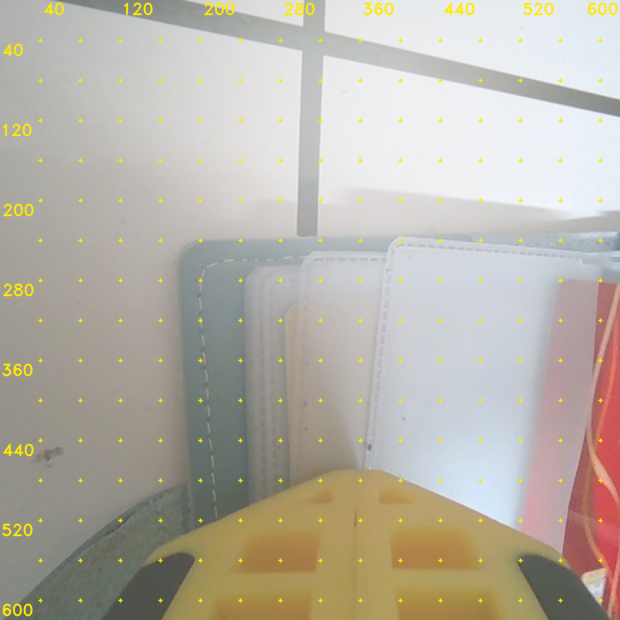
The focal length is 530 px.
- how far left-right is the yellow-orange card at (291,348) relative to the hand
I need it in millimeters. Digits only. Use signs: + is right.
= -11
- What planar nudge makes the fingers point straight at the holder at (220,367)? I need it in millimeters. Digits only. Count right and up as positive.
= [-22, 24]
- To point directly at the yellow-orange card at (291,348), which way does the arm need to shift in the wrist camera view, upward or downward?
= up
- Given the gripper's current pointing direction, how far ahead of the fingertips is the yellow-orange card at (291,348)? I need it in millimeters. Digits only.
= 6
